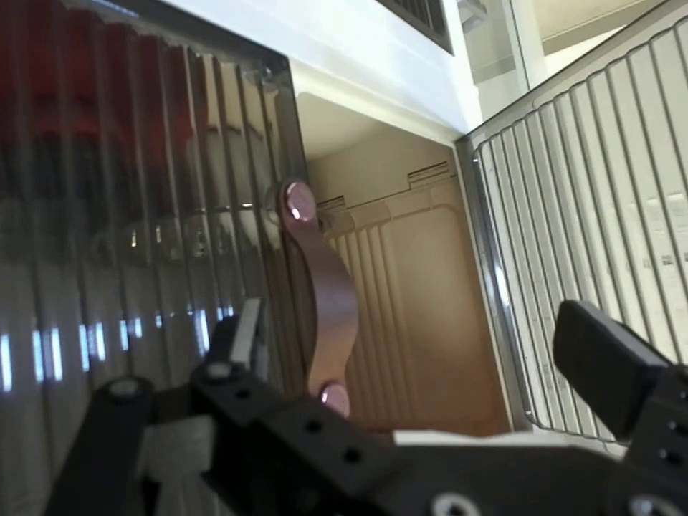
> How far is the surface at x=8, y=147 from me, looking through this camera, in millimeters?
133 mm
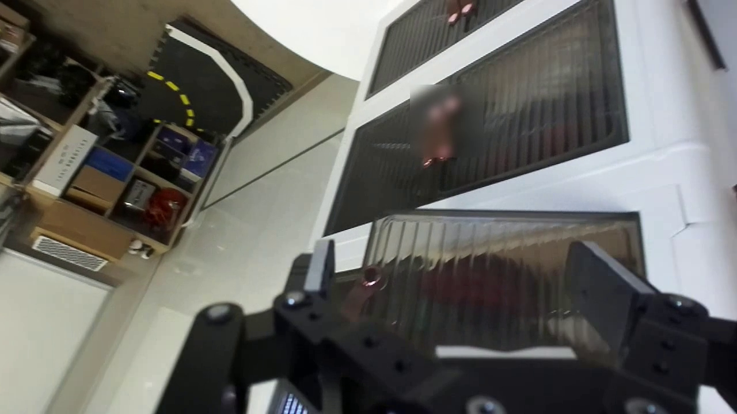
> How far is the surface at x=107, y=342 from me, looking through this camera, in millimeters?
2211 mm
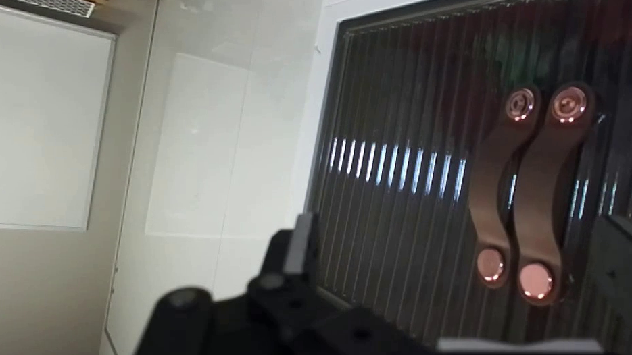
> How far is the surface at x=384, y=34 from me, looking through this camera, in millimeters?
334 mm
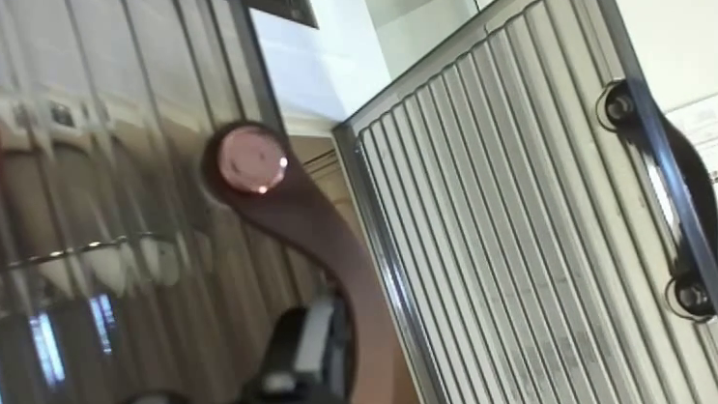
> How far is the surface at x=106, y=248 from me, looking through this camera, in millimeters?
261 mm
